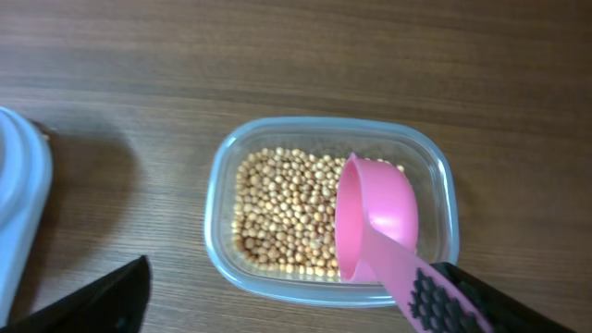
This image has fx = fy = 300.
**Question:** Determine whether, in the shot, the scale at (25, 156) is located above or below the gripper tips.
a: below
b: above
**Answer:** b

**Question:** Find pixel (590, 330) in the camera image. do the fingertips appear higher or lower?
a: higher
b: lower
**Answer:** a

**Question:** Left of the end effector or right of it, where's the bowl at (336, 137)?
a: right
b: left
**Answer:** a

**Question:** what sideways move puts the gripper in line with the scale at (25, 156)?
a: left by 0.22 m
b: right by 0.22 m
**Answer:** a

